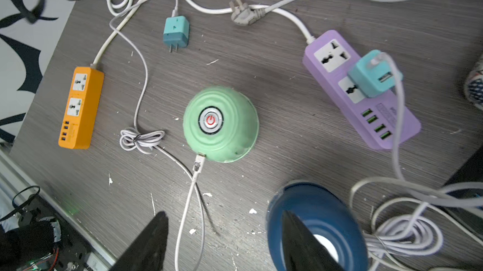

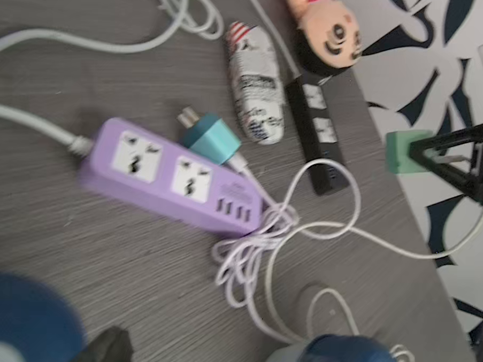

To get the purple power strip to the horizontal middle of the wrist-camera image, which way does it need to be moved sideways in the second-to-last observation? left
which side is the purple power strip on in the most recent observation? left
